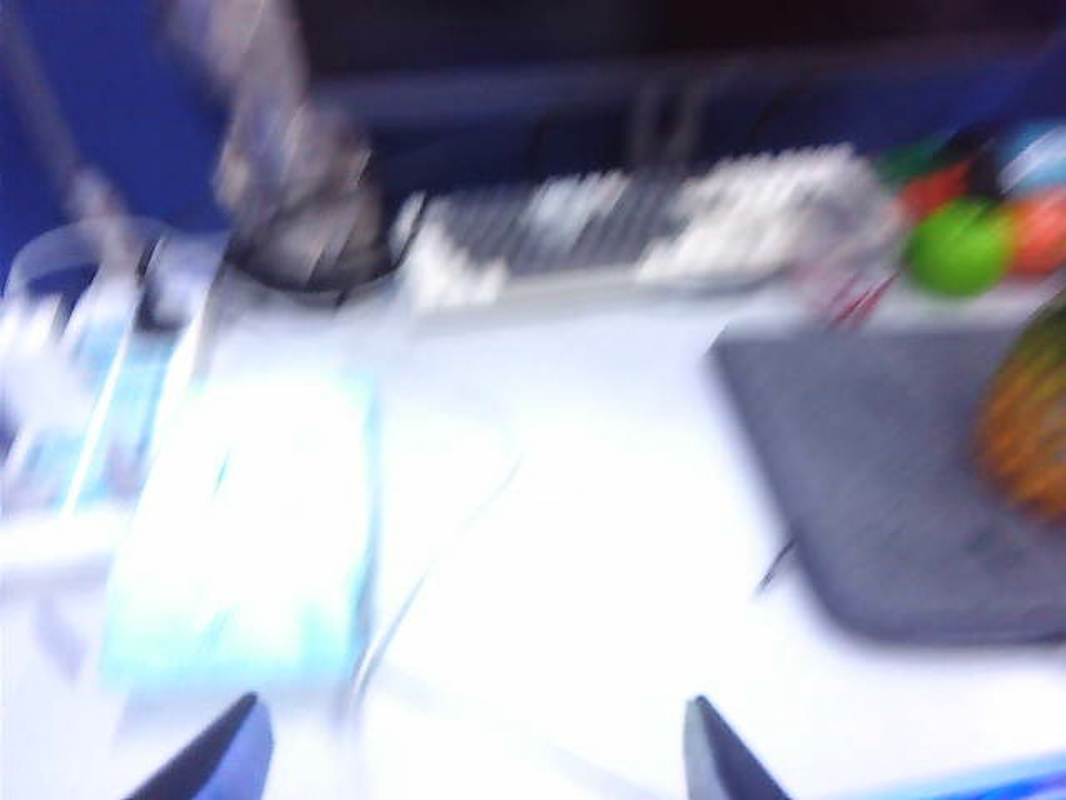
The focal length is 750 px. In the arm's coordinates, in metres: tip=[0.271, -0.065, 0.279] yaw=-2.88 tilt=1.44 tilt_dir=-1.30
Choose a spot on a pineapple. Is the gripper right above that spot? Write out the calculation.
Pineapple: pixel (1026, 427)
Where the gripper would land: below the image
Error right in the image ≈ 0.267 m
Error up in the image ≈ 0.286 m
Image right, in the arm's axes = (cos(yaw), sin(yaw)) = (cos(-2.88), sin(-2.88)) = (-0.966, -0.259)
Image up, in the arm's axes = (-sin(yaw), cos(yaw)) = (0.259, -0.966)
Move = error right * image right + error up * image up = 0.267 * (-0.966, -0.259) + 0.286 * (0.259, -0.966) = (-0.184, -0.345) m
Target = tip + move = (0.271, -0.065) + (-0.184, -0.345) = (0.087, -0.410) m
Length of the move = sqrt((-0.184)^2 + (-0.345)^2) = 0.391 m
Lined up (within 0.02 m)? 0.391 >= 0.02, so no
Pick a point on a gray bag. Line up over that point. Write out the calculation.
Gray bag: pixel (883, 484)
Where the gripper would land: below the image
Error right in the image ≈ 0.194 m
Error up in the image ≈ 0.280 m
Image right, in the arm's axes = (cos(yaw), sin(yaw)) = (cos(-2.88), sin(-2.88)) = (-0.966, -0.259)
Image up, in the arm's axes = (-sin(yaw), cos(yaw)) = (0.259, -0.966)
Move = error right * image right + error up * image up = 0.194 * (-0.966, -0.259) + 0.280 * (0.259, -0.966) = (-0.115, -0.321) m
Target = tip + move = (0.271, -0.065) + (-0.115, -0.321) = (0.156, -0.386) m
Length of the move = sqrt((-0.115)^2 + (-0.321)^2) = 0.341 m
Already lined up (within 0.02 m)? 0.341 >= 0.02, so no
